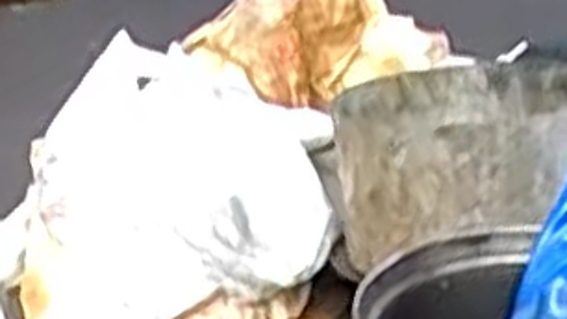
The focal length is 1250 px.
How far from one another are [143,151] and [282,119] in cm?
15.8

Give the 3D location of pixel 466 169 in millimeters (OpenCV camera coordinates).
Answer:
(171, 10, 1207)

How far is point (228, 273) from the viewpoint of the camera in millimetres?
1328

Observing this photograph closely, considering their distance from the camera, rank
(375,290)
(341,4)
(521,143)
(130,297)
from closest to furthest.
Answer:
(375,290), (521,143), (130,297), (341,4)

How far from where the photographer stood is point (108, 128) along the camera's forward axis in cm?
140.5

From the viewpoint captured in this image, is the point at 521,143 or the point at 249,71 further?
the point at 249,71

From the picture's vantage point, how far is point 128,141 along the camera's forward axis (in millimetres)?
1397

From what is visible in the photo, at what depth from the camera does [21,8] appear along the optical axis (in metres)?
2.64

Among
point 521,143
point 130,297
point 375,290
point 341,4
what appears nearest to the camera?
point 375,290

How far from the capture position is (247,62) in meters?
1.56

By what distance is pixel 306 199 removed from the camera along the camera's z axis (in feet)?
4.50

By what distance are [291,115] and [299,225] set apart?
129 millimetres

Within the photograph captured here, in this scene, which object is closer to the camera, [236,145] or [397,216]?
[397,216]

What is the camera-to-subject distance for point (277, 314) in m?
1.37

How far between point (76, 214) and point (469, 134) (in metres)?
0.45

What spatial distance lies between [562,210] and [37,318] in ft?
2.28

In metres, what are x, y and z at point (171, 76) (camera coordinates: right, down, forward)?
(-0.126, -0.093, 1.412)

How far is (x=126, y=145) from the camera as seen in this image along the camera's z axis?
1394mm

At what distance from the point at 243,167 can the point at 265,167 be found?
0.02 metres

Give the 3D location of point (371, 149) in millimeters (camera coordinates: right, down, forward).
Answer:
(85, -10, 1244)

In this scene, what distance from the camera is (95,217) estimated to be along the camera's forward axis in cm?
137.3

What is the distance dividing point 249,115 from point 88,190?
7.78 inches
